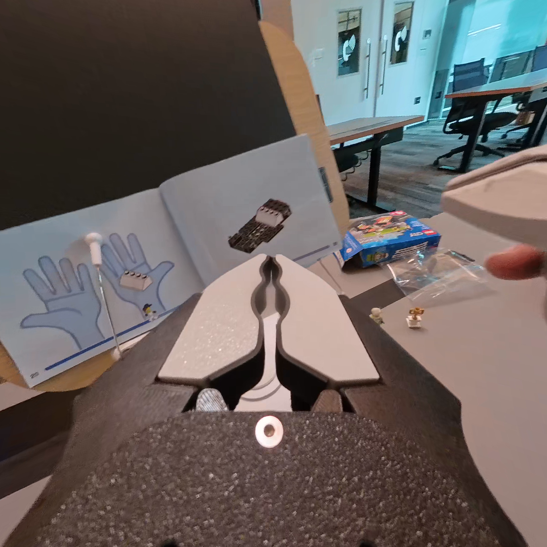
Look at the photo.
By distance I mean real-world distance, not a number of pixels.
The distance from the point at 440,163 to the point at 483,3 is 3.55m.
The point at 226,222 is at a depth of 0.19m.
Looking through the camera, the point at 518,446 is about 0.22m away.
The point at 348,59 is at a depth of 3.97m.
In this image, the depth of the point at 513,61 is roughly 4.12m.
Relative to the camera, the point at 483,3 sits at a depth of 3.90m.
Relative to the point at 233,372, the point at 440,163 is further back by 2.95m.
